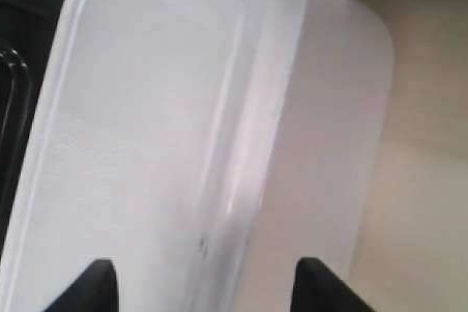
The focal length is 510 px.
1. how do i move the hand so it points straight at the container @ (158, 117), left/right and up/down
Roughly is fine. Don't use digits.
Left by fourteen millimetres, up by twenty-seven millimetres.
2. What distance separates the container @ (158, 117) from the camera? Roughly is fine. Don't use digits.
One hundred sixty-five millimetres.
